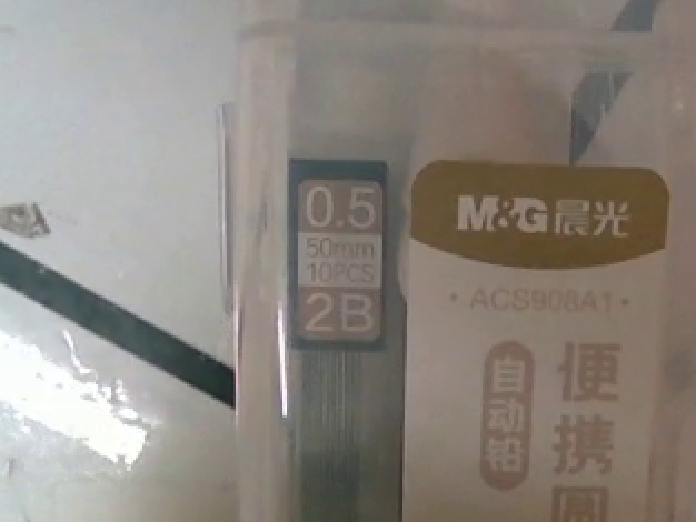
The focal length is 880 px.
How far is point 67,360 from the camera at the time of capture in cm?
9.8

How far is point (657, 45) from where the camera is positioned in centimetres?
8.5

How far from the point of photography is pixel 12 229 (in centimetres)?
9.7

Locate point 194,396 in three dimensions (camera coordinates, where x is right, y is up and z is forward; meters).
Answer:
(-0.017, -0.015, 0.097)

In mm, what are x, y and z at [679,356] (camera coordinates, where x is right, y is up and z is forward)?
(36, -10, 91)

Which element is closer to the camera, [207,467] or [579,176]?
[579,176]

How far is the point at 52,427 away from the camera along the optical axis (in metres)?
0.099

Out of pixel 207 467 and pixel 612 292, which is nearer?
pixel 612 292

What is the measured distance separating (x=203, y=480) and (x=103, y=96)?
0.138 ft

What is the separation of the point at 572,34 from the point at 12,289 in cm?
6.3

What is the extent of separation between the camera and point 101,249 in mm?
96

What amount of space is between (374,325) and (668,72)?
0.038 meters

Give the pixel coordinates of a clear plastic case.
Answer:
(479, 332)

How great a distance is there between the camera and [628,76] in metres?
0.082

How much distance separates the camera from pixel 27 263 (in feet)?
0.319

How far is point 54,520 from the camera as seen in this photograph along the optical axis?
10.0 cm
